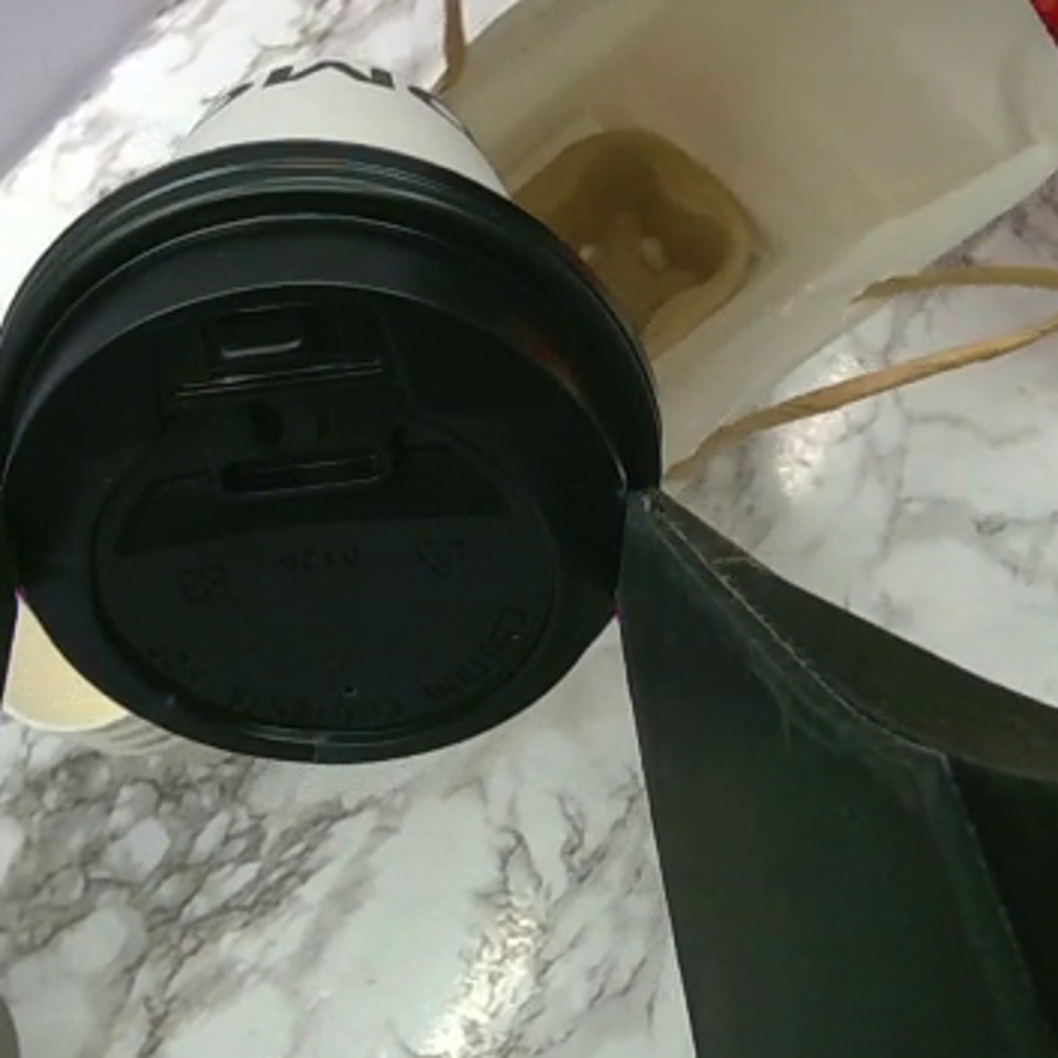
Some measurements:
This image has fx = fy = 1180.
the black lid seen at (319, 526) span across = 79 millimetres
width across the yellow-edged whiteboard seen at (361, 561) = yellow-edged whiteboard not visible
